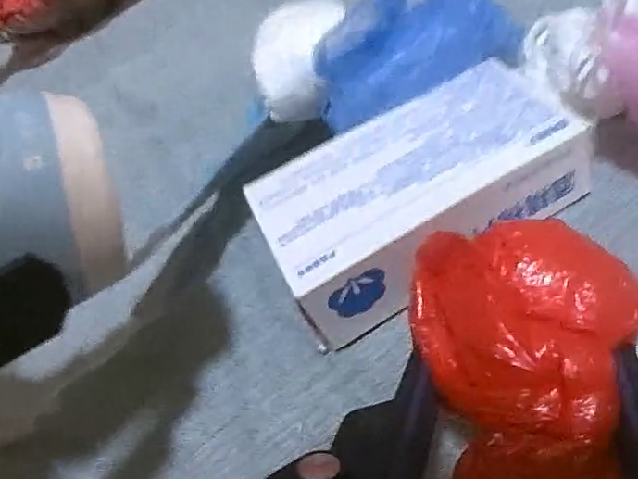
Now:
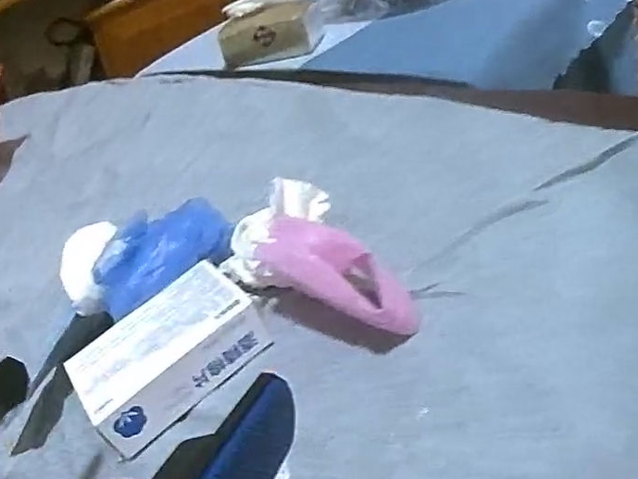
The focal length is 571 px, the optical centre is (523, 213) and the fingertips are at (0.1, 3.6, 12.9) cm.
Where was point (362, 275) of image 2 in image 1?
out of view
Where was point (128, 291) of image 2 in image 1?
[368, 89]
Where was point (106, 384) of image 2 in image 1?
[322, 229]
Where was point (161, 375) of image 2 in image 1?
[429, 223]
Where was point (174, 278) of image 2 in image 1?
[445, 79]
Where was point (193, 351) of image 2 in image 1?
[487, 190]
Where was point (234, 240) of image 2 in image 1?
[527, 45]
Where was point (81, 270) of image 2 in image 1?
[290, 52]
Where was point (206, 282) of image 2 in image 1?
[503, 89]
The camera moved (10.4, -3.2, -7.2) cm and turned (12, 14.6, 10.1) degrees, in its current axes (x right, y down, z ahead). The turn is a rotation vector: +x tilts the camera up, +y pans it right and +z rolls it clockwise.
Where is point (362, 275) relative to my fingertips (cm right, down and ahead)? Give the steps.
Same point in image 1: out of view, so can't triangulate
Estimated depth: about 24.7 cm
Right of the camera: about -7.2 cm
Down from the camera: about 2.8 cm
From the fingertips = (right, down, depth) - fingertips = (-7.2, 2.8, 24.7) - (0.1, 3.6, 12.9) = (-7.3, -0.8, 11.8) cm
Between the fingers? no
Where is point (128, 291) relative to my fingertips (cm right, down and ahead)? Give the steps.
Same point in image 1: (368, 89)
Lens distortion: too large to triangulate
Estimated depth: about 24.2 cm
Right of the camera: about -20.5 cm
Down from the camera: about 4.0 cm
From the fingertips = (right, down, depth) - fingertips = (-20.5, 4.0, 24.2) - (0.1, 3.6, 12.9) = (-20.6, 0.4, 11.3) cm
Between the fingers? no
